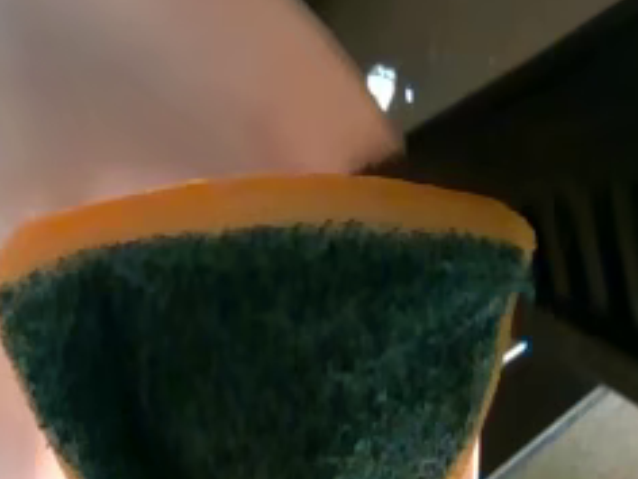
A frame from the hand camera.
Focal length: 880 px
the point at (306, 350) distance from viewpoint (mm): 82
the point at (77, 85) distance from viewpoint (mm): 115
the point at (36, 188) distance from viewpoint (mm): 118
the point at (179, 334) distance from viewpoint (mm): 80
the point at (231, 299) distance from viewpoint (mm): 80
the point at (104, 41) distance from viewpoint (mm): 114
